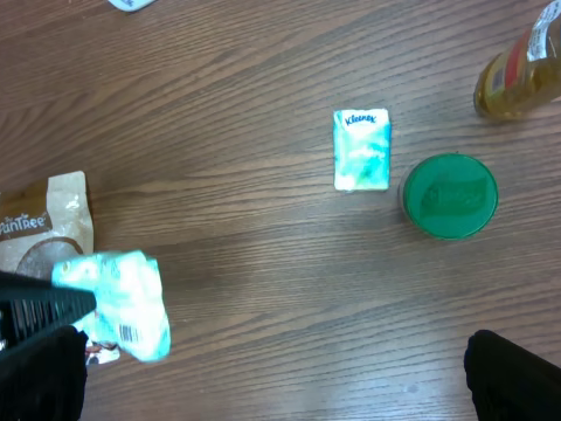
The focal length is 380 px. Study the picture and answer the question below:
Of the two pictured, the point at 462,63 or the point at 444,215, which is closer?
the point at 444,215

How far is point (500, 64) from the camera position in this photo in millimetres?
282

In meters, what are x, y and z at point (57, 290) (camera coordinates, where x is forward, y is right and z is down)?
(0.285, -0.167, 0.060)

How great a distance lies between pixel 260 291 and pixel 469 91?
0.287m

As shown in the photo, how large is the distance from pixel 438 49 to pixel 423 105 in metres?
0.053

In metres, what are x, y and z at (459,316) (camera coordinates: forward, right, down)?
(0.364, 0.174, 0.103)

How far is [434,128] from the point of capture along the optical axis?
358 mm

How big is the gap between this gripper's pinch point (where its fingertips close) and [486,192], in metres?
0.239

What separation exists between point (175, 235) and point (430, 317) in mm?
283

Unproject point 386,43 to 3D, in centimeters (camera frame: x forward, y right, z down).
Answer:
(36.3, 10.2, -16.1)

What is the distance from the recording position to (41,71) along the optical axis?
1.497 feet

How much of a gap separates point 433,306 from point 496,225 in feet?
0.322

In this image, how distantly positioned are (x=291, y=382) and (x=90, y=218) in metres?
0.298

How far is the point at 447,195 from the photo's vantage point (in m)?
0.282

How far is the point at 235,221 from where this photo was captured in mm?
411

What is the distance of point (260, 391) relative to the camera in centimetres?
41.8

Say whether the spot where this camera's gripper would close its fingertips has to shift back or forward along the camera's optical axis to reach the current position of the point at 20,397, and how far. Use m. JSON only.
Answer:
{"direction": "back", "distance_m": 0.023}

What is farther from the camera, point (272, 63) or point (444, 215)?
point (272, 63)

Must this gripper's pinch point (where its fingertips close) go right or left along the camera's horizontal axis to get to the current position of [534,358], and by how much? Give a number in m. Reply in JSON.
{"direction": "right", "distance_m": 0.050}

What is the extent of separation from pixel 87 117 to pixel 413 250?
39.5cm

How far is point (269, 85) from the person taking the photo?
0.393 meters

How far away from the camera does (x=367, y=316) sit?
385 mm

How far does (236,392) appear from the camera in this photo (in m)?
0.425

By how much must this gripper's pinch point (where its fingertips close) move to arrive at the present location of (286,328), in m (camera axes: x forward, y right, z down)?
(0.311, 0.006, 0.091)

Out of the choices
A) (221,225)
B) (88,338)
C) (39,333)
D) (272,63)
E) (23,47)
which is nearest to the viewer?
(39,333)

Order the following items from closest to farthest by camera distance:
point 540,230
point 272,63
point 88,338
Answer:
point 88,338 → point 540,230 → point 272,63

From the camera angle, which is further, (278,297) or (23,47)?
(23,47)
